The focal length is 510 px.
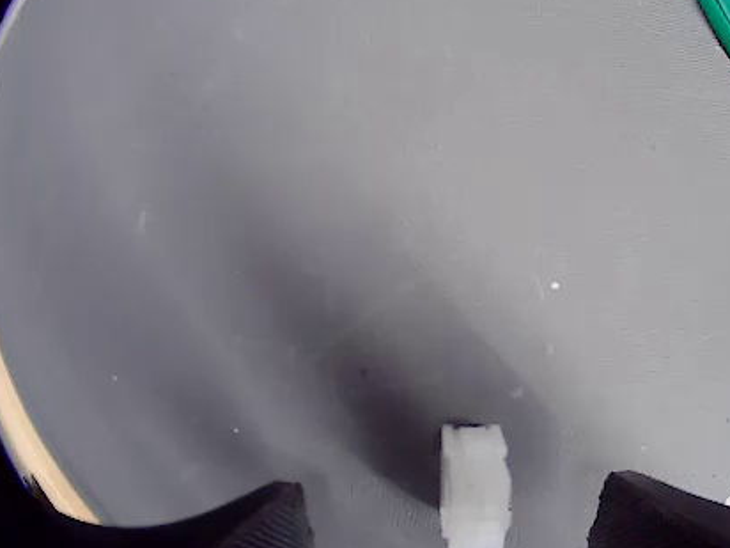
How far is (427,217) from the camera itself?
9.4cm

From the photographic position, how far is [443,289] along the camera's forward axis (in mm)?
95

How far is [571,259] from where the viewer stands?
0.299ft

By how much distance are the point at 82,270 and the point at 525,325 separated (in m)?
0.113

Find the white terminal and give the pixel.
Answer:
(475,493)

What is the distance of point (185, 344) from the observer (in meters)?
0.104

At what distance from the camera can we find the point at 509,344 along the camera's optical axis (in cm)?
9.4

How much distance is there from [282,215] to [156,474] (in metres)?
0.087

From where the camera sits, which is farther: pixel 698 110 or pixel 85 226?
pixel 85 226

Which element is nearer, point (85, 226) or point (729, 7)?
point (729, 7)

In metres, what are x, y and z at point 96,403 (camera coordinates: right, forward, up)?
(-0.086, 0.112, -0.042)

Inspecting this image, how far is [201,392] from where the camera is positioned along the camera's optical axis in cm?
10.5

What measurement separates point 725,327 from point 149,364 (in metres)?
0.137

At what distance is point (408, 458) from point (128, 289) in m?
0.076

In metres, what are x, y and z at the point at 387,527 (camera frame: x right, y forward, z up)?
(0.002, 0.102, -0.061)

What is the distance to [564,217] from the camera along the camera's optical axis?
91 mm

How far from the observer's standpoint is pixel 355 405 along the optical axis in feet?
0.325
